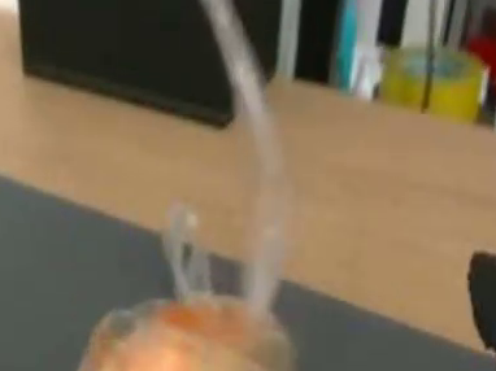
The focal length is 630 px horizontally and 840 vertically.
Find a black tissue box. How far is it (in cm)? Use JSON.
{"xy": [146, 9], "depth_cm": 48.6}
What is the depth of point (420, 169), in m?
0.449
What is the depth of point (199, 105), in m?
0.495
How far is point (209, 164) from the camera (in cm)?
44.7
